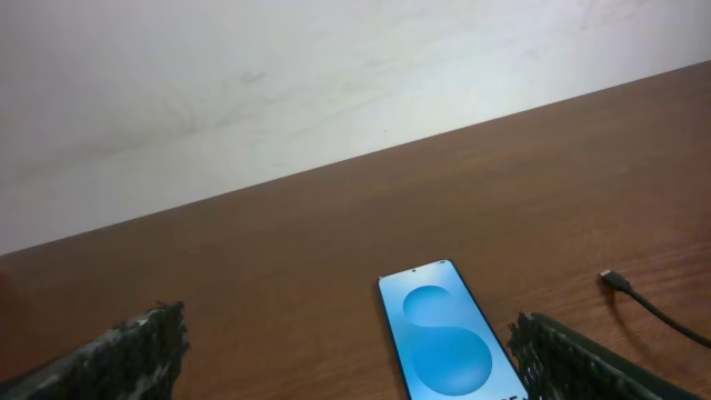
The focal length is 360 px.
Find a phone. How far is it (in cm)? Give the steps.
Location: (456, 362)
Endpoints: (397, 354), (490, 327)
Span in the image = √((490 - 397)² + (354 - 327)²) = 97 px
Actual span ≈ 7.5 cm
Distance from the camera = focal length × actual span / span in the image = 360 × 7.5 / 97 = 27.8 cm
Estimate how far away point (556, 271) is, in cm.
31.7
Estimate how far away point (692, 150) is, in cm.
42.6
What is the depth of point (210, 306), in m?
0.38
